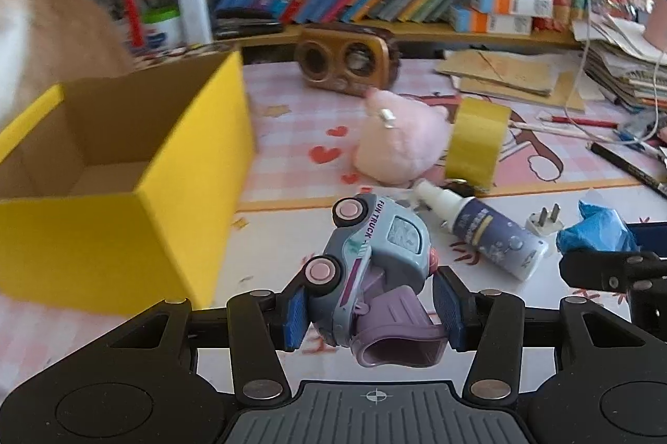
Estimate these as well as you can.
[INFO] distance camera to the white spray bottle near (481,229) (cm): 27.6
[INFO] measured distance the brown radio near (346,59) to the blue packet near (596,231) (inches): 15.4
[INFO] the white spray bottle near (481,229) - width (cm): 3.3
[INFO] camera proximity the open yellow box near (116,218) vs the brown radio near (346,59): open yellow box
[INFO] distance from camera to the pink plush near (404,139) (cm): 32.3
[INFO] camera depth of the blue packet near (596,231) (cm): 16.9
